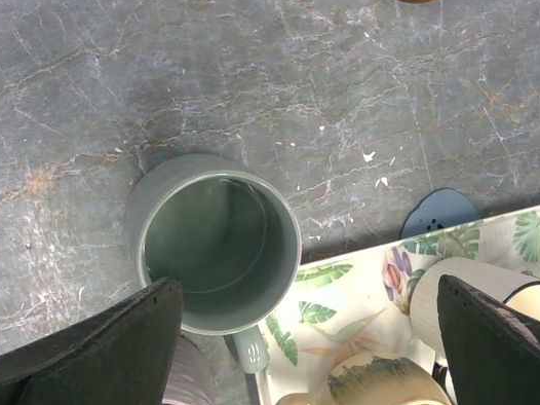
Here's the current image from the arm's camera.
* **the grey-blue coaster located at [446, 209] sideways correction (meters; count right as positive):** 0.121
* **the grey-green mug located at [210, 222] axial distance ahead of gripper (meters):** 0.124
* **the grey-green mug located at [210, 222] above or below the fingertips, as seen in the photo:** above
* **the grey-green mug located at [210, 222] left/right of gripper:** left
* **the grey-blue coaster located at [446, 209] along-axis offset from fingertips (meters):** 0.181
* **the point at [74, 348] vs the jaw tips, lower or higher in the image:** lower
